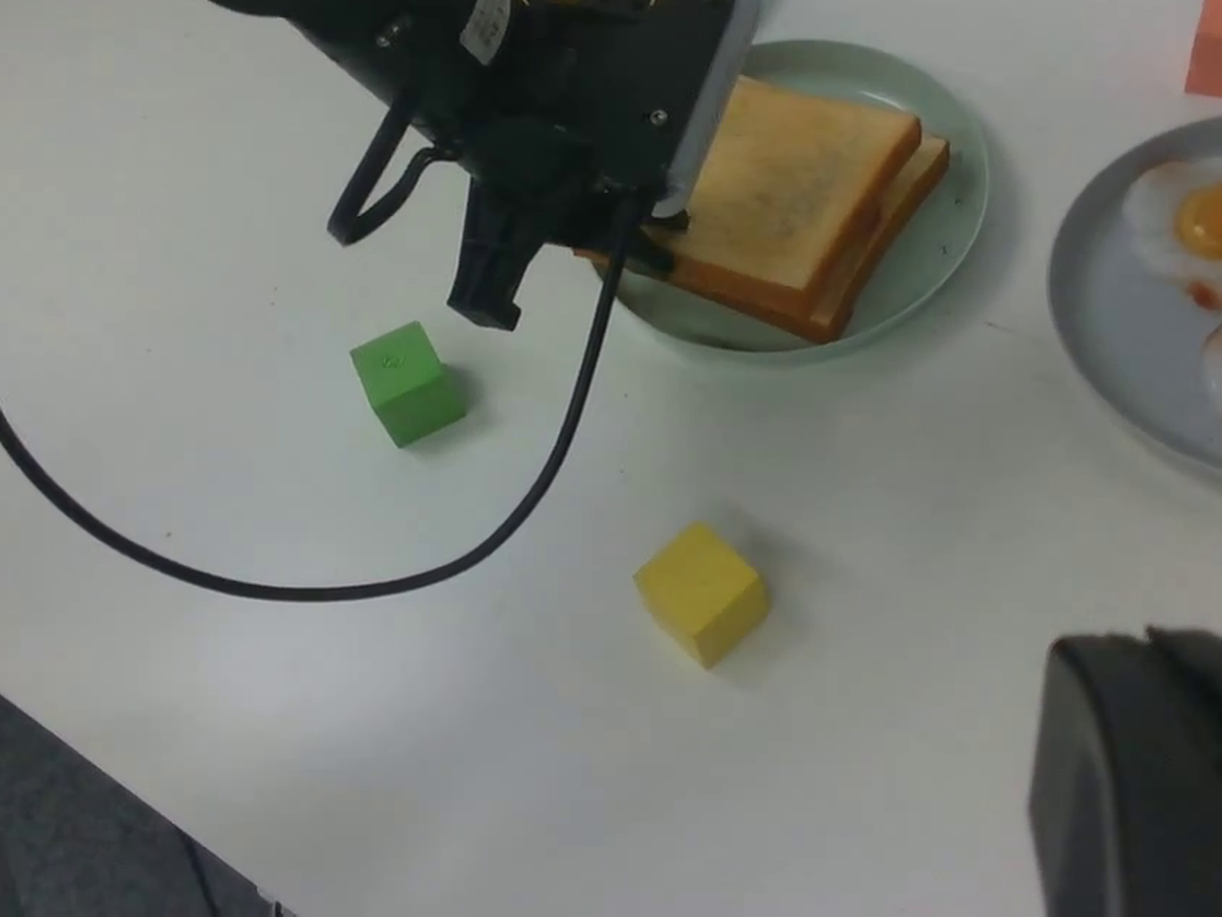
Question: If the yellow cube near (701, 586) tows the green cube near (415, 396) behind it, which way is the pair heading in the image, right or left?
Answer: right

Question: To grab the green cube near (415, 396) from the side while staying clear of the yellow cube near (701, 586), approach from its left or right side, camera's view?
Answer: left

